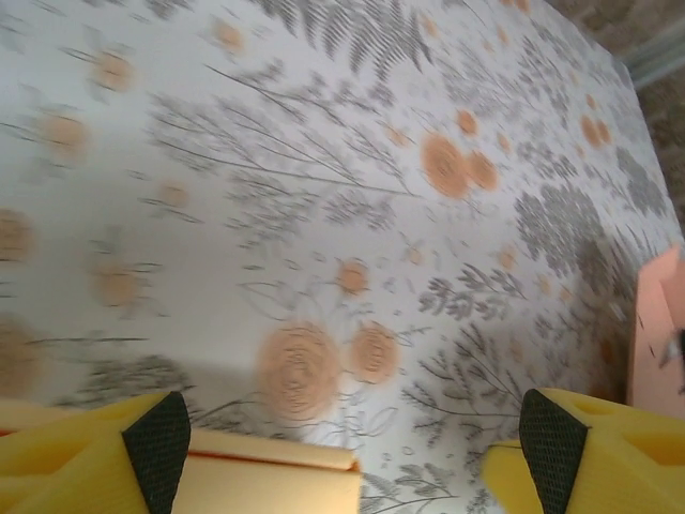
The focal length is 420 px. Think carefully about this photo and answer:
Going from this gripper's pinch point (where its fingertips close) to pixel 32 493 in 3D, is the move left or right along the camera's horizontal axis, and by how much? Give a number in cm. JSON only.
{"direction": "left", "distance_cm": 4.4}

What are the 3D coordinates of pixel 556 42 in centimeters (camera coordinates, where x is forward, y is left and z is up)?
(47.5, -24.1, 24.8)

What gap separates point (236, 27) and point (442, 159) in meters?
0.149

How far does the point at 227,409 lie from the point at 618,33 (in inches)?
29.29

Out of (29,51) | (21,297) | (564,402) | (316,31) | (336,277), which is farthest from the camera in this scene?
(316,31)

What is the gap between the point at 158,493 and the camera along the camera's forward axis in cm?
8.2

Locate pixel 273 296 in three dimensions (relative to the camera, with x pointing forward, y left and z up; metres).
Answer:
(0.180, 0.031, -0.017)

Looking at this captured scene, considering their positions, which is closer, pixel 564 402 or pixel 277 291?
pixel 564 402

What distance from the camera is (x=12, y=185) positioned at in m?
0.136

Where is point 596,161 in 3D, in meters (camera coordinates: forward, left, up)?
(0.447, -0.271, 0.104)

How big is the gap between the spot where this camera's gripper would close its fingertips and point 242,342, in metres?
0.085

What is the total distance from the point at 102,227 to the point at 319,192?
99mm

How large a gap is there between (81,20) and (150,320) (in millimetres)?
122

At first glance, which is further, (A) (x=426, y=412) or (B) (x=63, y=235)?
(A) (x=426, y=412)

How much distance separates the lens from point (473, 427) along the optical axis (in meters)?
0.229

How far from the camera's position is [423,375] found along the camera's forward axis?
0.218 meters

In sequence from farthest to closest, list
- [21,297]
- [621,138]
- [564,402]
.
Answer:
[621,138], [21,297], [564,402]

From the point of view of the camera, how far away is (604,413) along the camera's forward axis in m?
0.075

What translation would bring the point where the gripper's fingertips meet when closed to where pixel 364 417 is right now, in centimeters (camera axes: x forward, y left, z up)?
(9.7, -0.7, -3.9)

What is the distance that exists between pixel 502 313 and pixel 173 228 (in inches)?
8.21

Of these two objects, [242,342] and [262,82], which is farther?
[262,82]

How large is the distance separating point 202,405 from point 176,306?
3.8 cm

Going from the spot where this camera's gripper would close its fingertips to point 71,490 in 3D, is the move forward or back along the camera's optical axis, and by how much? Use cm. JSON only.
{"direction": "back", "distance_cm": 3.6}

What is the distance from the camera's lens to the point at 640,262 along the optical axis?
44.2 centimetres

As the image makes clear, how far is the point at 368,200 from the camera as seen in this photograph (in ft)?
0.754

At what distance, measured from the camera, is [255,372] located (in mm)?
167

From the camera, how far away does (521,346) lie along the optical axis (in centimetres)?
27.6
